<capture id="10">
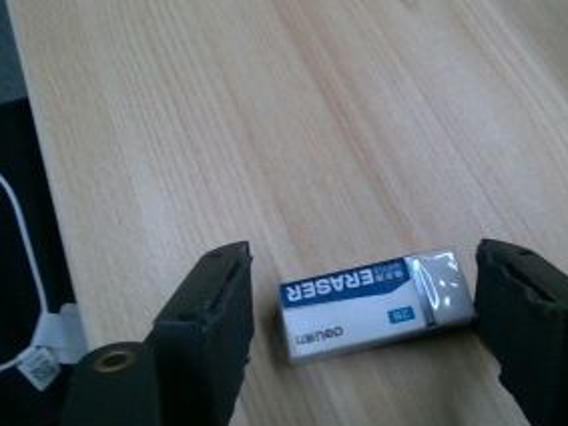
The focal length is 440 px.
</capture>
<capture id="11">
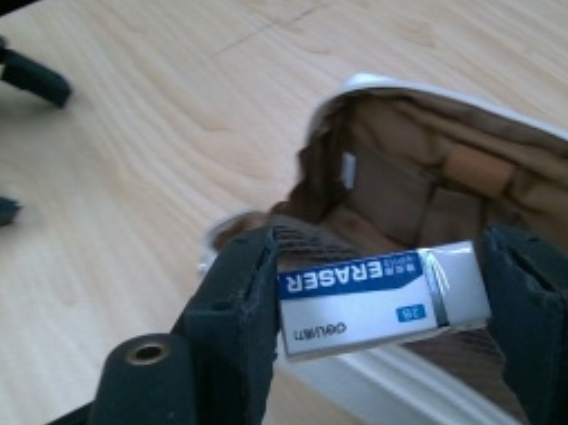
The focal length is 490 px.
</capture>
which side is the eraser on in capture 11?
right
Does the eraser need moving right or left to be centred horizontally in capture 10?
left
